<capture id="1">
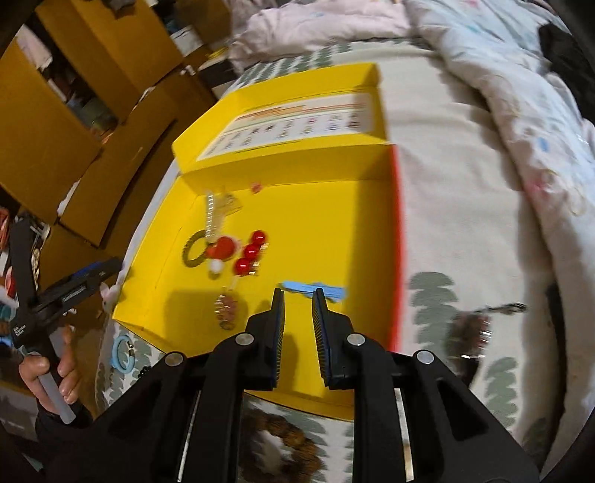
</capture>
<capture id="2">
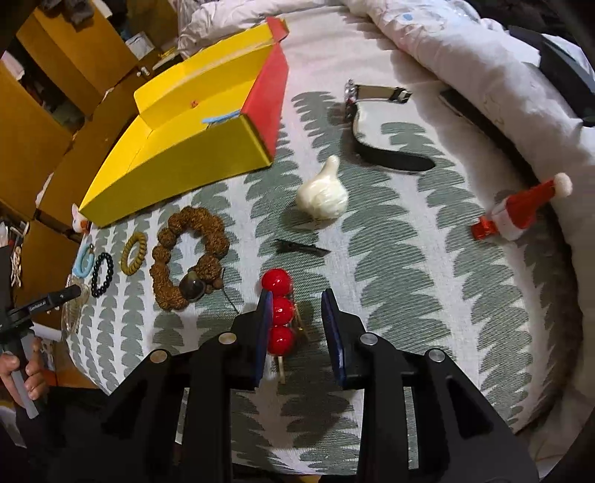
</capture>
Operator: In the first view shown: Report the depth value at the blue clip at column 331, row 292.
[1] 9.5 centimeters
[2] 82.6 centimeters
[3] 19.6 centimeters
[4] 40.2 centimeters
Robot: [3]
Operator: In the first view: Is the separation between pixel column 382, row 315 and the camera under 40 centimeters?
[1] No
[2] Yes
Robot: [2]
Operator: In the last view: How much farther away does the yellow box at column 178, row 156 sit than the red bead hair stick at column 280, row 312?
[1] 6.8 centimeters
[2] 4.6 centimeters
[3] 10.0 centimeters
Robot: [2]
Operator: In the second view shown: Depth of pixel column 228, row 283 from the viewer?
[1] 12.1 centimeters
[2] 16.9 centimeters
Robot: [2]
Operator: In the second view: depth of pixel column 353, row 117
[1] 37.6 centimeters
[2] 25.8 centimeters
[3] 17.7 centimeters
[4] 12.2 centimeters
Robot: [3]
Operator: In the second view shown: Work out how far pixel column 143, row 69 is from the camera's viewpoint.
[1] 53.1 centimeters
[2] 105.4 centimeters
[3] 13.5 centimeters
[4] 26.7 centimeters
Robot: [2]
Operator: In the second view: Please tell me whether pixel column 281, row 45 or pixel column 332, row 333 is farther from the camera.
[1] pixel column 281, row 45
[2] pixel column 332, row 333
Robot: [1]
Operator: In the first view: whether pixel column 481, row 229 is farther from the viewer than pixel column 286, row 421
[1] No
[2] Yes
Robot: [2]
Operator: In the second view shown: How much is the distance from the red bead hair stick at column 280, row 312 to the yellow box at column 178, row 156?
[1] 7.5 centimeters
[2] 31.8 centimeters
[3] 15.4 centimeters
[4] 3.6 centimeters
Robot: [3]
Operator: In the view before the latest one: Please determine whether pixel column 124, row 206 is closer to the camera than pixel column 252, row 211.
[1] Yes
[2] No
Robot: [2]
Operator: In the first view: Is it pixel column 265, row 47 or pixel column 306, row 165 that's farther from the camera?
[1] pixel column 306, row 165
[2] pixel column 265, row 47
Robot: [2]
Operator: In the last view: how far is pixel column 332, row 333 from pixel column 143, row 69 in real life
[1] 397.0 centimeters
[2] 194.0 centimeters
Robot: [2]
